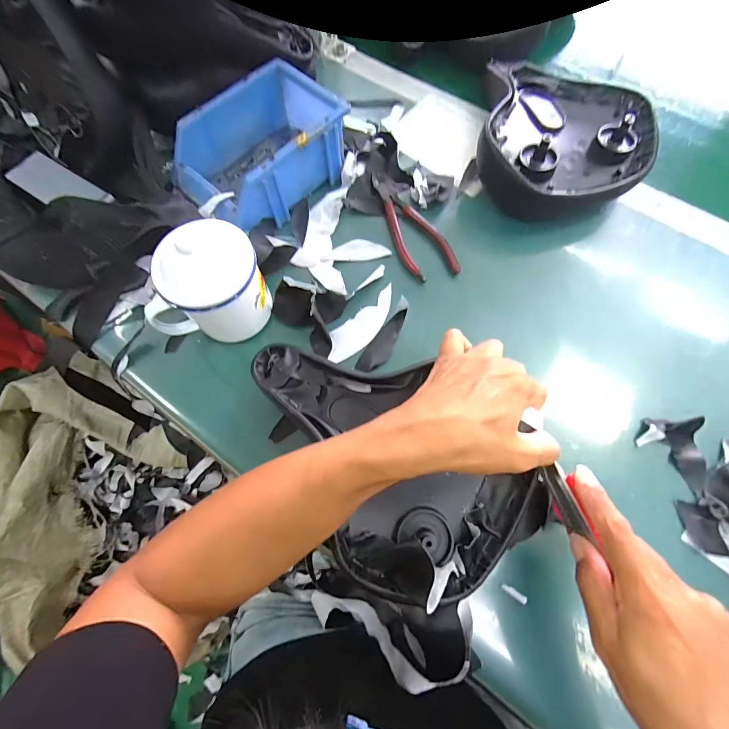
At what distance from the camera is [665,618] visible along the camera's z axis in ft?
0.609

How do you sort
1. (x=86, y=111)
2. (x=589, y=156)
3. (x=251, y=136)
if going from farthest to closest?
(x=251, y=136) → (x=589, y=156) → (x=86, y=111)

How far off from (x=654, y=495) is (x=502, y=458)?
21.7 centimetres

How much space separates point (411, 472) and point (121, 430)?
2.293ft

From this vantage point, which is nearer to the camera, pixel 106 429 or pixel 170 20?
pixel 170 20

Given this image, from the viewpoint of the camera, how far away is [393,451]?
0.668ft

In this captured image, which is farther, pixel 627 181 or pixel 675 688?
pixel 627 181

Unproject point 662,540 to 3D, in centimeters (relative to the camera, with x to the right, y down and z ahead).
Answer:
(25.6, 15.1, 30.8)

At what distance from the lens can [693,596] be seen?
0.196m

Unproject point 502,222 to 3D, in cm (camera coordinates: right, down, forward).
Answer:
(15.9, -16.4, 41.3)

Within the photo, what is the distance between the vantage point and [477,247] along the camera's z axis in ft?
1.332

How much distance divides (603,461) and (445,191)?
0.332 m

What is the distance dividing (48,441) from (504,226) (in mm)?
865

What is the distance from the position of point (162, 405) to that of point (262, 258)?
0.182 metres

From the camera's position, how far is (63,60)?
0.348 meters

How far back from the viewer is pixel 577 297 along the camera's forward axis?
0.388 metres

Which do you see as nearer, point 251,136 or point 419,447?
point 419,447

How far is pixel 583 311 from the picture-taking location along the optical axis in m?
0.384

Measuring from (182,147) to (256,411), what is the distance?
11.97 inches

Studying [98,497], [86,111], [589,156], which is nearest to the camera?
[86,111]

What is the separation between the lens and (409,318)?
38.4 centimetres

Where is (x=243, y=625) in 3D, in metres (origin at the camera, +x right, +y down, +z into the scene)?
(-0.142, 0.308, 0.423)

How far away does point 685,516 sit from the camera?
0.307 m
